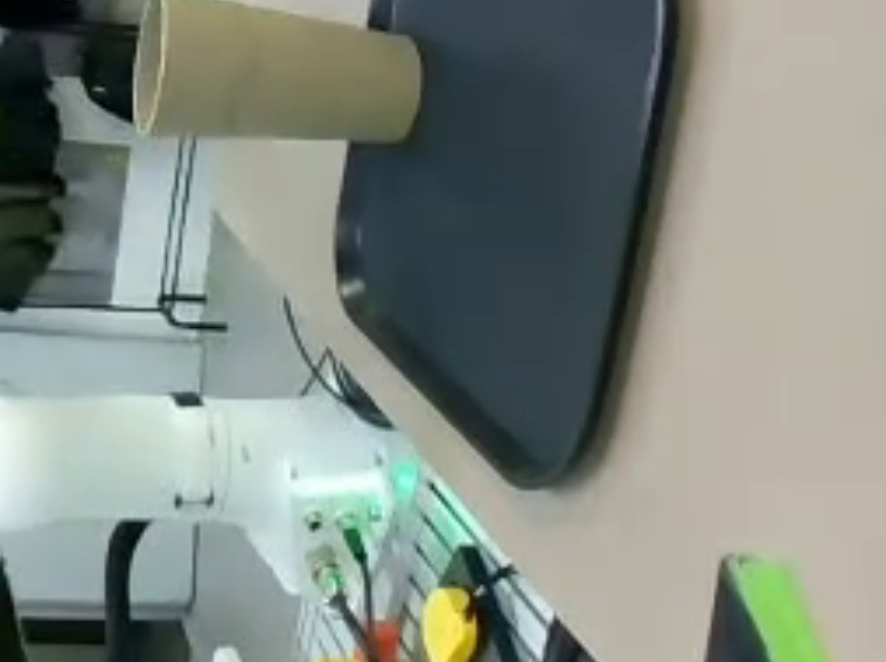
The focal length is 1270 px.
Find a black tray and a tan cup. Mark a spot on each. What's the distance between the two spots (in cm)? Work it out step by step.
Black tray: pixel (488, 236), depth ≈ 64.9 cm
Tan cup: pixel (225, 71), depth ≈ 68.6 cm
Offset in the image plane ≈ 16.5 cm
Depth offset = 68.6 - 64.9 = 3.7 cm
Distance = √(offset in the image plane² + depth offset²) = √(16.5² + 3.7²) = 16.9 cm
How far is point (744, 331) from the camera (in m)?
0.444
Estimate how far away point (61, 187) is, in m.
4.259
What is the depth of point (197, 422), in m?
1.062
